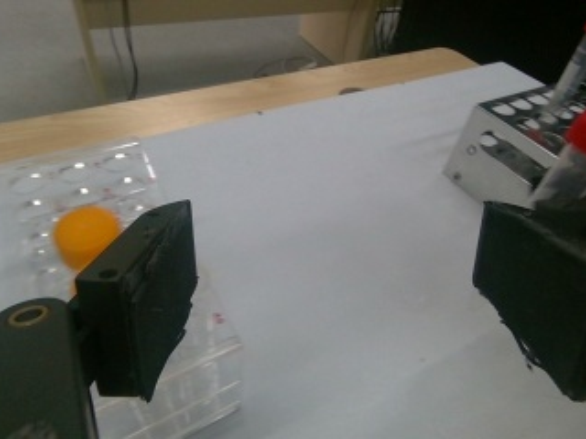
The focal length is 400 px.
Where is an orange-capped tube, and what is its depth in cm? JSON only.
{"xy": [88, 236], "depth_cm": 12.8}
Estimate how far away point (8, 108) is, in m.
1.50
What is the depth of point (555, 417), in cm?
22.6
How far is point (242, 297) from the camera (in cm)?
25.8
